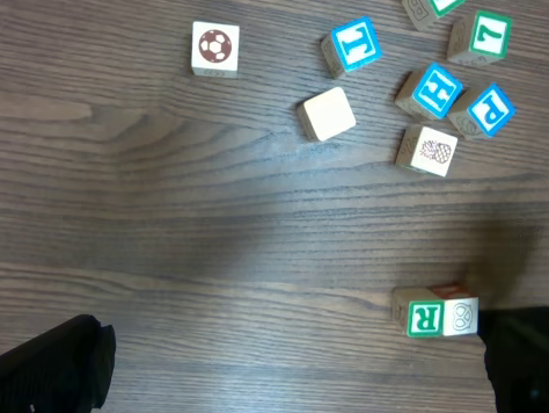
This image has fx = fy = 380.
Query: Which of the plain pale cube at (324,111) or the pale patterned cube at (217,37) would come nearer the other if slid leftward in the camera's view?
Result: the plain pale cube
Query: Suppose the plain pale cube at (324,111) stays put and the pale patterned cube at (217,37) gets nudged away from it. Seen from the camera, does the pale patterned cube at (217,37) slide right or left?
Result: left
